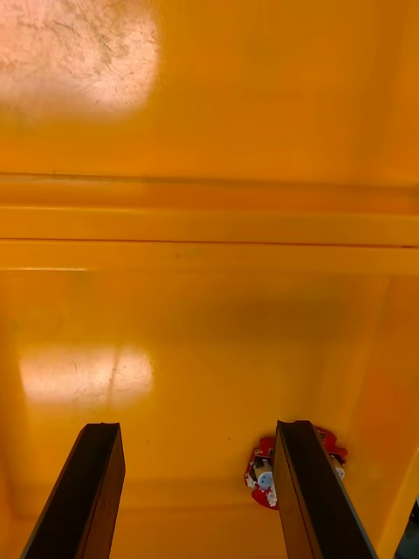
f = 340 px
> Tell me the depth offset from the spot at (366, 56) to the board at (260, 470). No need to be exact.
9 centimeters
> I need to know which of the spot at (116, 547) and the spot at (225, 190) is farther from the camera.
the spot at (116, 547)
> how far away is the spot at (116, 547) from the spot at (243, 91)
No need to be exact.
39 centimeters
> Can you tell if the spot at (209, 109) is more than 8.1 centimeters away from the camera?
yes
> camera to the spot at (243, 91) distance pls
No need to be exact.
19 centimeters
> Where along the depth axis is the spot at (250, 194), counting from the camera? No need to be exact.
21 centimeters
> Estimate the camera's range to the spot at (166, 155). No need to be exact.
20 centimeters
